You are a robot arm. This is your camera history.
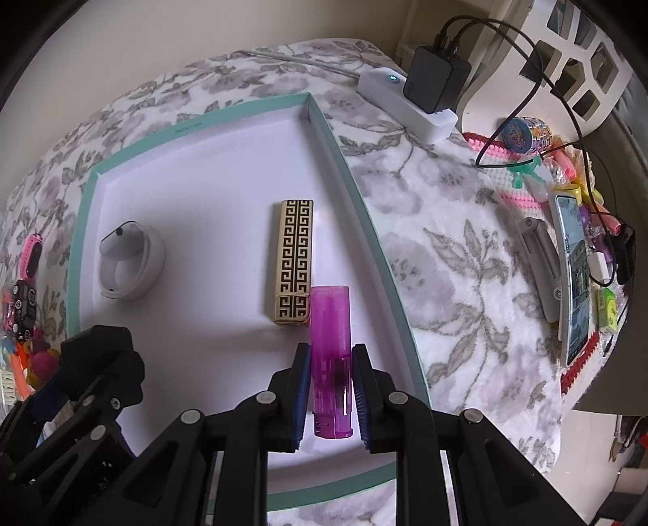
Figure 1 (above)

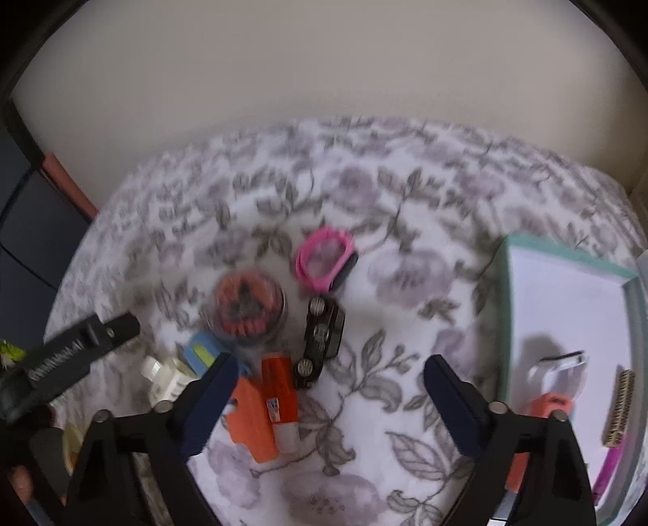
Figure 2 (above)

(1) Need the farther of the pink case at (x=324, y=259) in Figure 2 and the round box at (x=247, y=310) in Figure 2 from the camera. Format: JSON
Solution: {"result": "pink case"}
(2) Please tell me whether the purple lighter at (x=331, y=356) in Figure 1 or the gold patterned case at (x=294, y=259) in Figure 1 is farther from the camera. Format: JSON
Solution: {"result": "gold patterned case"}
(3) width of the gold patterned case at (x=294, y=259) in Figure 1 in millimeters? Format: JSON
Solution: {"result_mm": 21}
